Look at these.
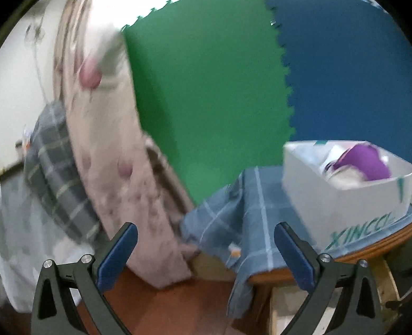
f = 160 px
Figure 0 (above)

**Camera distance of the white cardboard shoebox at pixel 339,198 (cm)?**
14.0 cm

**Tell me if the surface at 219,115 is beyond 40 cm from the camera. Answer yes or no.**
yes

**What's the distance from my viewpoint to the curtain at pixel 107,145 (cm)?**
46.4 cm

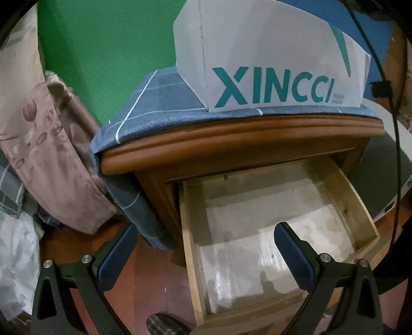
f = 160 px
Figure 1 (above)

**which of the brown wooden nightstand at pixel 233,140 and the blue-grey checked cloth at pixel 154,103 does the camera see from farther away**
the blue-grey checked cloth

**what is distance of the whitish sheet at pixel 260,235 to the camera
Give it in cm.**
27.6 cm

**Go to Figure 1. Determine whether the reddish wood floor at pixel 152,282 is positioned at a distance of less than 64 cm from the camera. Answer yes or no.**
yes

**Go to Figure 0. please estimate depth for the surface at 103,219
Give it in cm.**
46.3 cm

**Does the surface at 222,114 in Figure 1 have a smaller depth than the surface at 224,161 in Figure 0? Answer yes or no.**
yes

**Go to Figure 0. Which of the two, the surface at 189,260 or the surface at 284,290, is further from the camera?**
the surface at 189,260

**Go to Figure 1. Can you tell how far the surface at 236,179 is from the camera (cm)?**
37.2 cm

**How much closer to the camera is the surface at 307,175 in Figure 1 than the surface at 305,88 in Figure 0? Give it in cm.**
8.0 cm

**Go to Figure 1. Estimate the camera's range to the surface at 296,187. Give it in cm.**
34.3 cm

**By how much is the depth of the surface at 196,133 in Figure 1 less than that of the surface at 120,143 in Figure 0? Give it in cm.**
36.7 cm

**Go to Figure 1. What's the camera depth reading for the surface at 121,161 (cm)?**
13.0 cm

